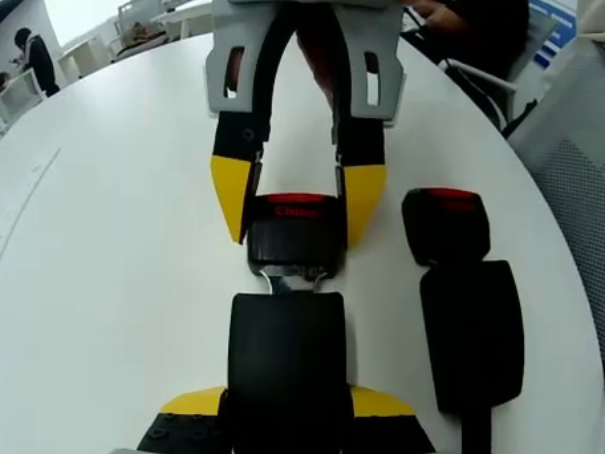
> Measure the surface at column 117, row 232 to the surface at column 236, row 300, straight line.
The distance separating the surface at column 117, row 232 and the surface at column 236, row 300 is roughly 13.8 centimetres.
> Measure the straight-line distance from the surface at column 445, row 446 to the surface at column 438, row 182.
From the surface at column 445, row 446 to the surface at column 438, row 182 it is 18.2 centimetres.
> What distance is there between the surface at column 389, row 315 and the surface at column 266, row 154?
The surface at column 266, row 154 lies at a distance from the surface at column 389, row 315 of about 15.4 centimetres.
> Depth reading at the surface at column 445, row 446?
The depth of the surface at column 445, row 446 is 9.6 centimetres.
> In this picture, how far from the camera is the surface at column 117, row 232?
Seen from the camera, the surface at column 117, row 232 lies at a depth of 18.1 centimetres.
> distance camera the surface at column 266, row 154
From the viewpoint of this photo, the surface at column 266, row 154 is 22.2 centimetres away.
